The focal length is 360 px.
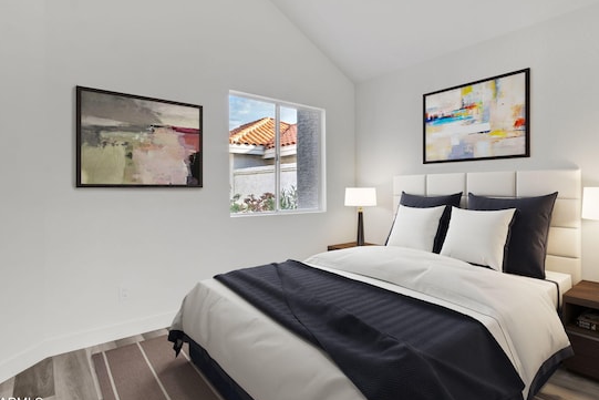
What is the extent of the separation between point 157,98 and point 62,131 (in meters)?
0.72

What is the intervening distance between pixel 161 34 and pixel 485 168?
299 cm

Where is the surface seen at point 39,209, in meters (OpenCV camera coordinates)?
(-1.72, 0.06, 2.47)

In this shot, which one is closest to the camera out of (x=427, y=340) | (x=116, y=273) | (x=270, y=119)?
(x=427, y=340)

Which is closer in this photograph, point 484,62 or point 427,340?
point 427,340

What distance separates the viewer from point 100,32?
267cm

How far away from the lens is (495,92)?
117 inches

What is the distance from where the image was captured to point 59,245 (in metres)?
2.58

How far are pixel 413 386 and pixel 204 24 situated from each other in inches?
125

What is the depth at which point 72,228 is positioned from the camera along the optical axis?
262 cm

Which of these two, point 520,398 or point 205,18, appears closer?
point 520,398

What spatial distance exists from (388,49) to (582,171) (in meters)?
2.08

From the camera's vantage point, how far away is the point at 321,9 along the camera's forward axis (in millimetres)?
3430

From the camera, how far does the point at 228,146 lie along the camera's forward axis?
3.35 m

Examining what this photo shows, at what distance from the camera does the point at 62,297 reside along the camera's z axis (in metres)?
2.60

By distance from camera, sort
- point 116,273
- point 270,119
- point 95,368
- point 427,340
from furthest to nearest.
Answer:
point 270,119
point 116,273
point 95,368
point 427,340

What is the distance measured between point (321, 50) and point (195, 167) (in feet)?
6.65

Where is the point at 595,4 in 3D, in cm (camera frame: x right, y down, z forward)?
(212, -140, 240)

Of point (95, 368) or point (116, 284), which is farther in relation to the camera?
point (116, 284)

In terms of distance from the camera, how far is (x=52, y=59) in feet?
8.20

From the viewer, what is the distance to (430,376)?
1172 millimetres

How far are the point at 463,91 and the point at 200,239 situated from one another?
275cm

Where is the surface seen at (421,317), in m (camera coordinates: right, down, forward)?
(0.55, 0.52, 1.58)
